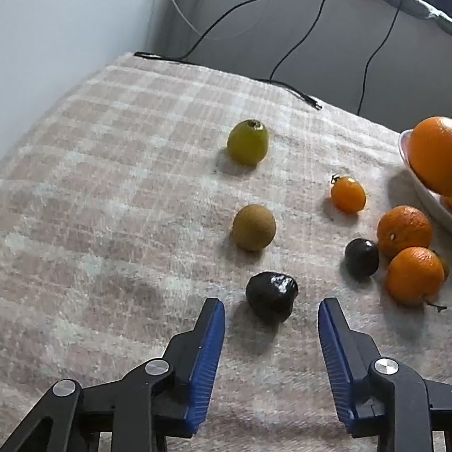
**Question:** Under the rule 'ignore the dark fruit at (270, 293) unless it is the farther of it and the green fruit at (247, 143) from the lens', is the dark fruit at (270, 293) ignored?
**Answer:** yes

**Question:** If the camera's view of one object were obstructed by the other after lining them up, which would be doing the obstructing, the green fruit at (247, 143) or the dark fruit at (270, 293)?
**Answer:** the dark fruit

